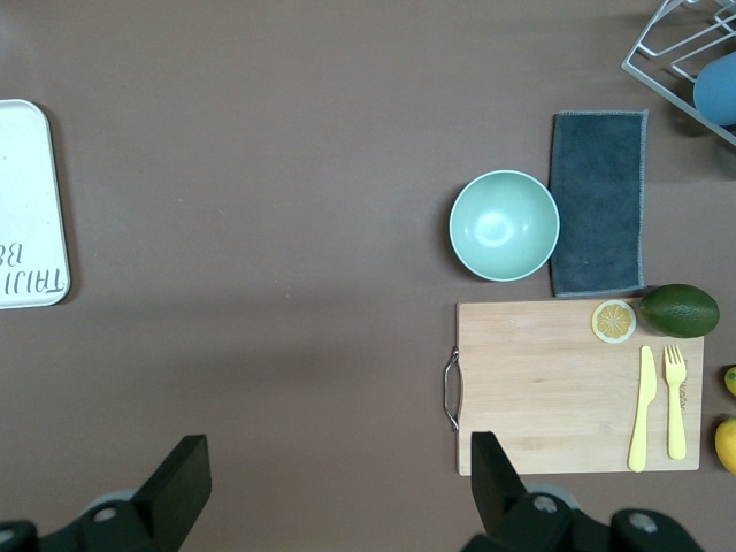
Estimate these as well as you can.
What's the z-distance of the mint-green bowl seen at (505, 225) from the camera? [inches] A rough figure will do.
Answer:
23 inches
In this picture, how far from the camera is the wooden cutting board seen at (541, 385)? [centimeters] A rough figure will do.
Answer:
59 centimeters
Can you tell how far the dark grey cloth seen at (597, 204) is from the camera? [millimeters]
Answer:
580 millimeters
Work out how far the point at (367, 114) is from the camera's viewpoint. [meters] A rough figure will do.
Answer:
0.57 meters
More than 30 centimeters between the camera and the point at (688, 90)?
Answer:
yes
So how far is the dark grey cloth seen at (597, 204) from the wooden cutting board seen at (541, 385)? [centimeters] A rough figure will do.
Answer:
25 centimeters
